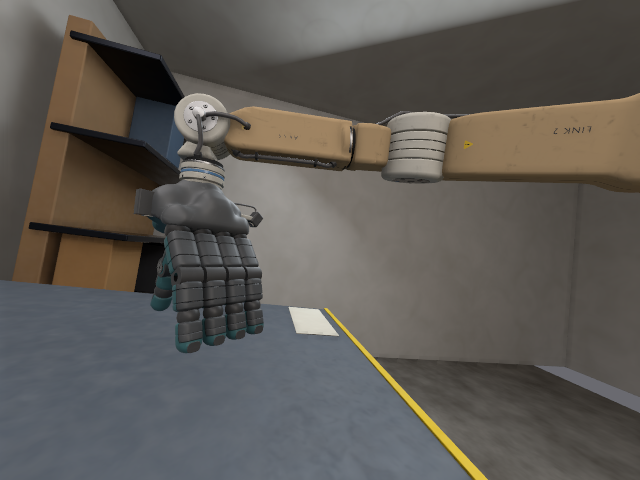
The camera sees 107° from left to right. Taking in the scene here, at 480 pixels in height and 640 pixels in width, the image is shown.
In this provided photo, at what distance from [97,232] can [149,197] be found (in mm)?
1432

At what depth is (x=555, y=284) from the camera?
3.506 meters

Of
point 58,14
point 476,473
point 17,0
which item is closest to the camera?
point 476,473

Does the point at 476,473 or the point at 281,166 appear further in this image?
the point at 281,166

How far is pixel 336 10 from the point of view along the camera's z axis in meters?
1.651

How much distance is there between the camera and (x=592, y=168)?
0.878 ft

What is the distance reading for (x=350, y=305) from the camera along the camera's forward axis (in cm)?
284.0

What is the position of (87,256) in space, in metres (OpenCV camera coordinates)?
(-1.327, 0.094, 1.348)

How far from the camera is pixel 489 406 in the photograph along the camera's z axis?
2146mm

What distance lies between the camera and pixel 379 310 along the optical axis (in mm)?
2915

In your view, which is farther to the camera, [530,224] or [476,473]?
[530,224]

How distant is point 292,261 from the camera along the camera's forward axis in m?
2.712

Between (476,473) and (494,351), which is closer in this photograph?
(476,473)

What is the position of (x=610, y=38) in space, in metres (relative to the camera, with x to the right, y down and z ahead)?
(1.954, -1.355, 1.588)

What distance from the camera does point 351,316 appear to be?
2839mm

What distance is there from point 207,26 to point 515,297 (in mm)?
4703

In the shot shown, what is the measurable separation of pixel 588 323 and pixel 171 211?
5128 millimetres

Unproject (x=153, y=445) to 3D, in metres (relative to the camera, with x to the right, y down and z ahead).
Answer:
(-0.243, 0.300, 0.344)

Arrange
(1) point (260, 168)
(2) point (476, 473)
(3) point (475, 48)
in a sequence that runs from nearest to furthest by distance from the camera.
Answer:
(2) point (476, 473) < (3) point (475, 48) < (1) point (260, 168)

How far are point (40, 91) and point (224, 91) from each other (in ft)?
5.135

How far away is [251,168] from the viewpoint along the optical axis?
2649 millimetres

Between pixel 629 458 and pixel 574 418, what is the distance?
0.436 metres

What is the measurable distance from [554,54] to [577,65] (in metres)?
0.248
